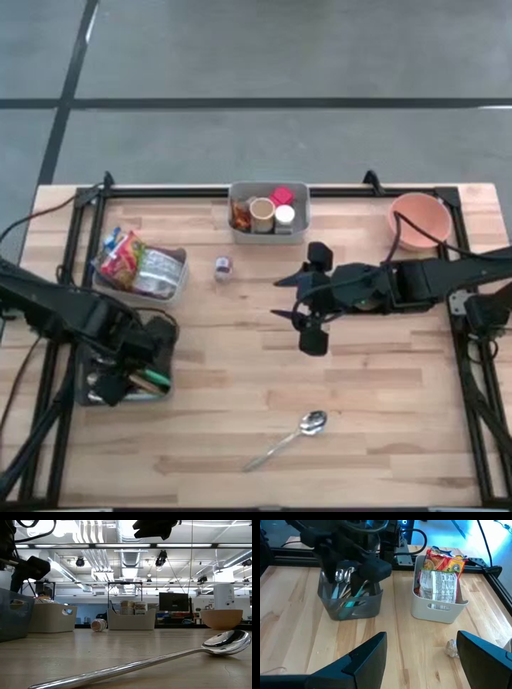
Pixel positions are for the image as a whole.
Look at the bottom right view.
Could a parallel gripper set to 0.06 metres close around the snack packets at <439, 579>? Answer yes or no.
No
For this image, determine the depth of the white bin at <439, 608>. I need it in m. Just the number.
0.405
